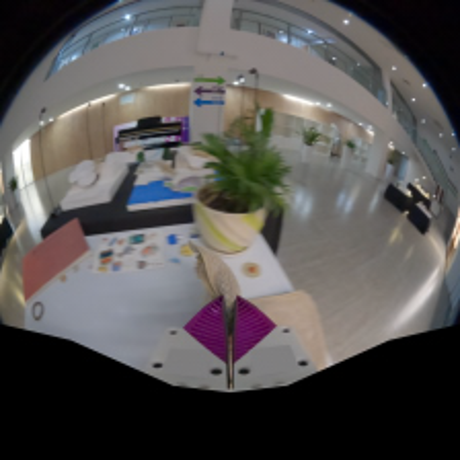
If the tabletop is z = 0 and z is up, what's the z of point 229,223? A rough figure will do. 128mm
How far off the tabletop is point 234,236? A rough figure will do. 92mm
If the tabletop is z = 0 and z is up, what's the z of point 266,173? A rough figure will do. 226mm
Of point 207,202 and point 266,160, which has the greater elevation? Point 266,160
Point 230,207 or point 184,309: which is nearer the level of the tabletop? Point 184,309
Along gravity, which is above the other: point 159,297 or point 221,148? Point 221,148
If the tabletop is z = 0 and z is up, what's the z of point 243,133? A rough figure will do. 292mm
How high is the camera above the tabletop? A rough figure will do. 345mm
